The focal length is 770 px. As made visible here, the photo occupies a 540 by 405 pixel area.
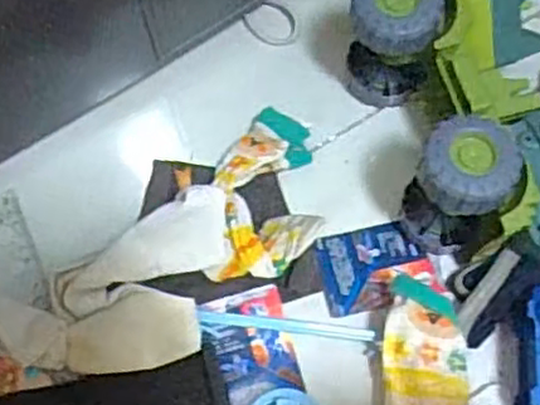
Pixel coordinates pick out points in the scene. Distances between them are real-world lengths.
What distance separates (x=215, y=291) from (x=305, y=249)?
2.71 inches

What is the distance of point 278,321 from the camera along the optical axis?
532mm

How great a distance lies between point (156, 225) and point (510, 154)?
0.229 meters

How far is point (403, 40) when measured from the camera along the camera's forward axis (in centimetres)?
49.8

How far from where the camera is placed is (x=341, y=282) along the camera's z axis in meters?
0.537

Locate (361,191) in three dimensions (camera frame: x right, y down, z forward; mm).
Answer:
(67, -8, 563)

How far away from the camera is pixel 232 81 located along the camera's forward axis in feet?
1.996

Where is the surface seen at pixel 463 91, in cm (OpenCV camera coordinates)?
(12.5, -7.2, 49.7)

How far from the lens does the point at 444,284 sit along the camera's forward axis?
542mm

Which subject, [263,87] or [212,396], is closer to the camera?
[212,396]

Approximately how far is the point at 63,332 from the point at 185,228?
105mm

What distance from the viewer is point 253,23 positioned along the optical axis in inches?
24.20

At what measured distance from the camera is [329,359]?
1.721 ft

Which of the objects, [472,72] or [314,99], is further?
[314,99]

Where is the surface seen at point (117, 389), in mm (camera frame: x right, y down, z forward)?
(-99, 122, 502)

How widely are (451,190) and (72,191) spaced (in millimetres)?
280

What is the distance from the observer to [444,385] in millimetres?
489

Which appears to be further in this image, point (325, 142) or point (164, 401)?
point (325, 142)

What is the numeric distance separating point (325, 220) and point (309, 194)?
0.92 inches

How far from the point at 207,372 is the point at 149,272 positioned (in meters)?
0.078

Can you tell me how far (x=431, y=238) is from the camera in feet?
1.796
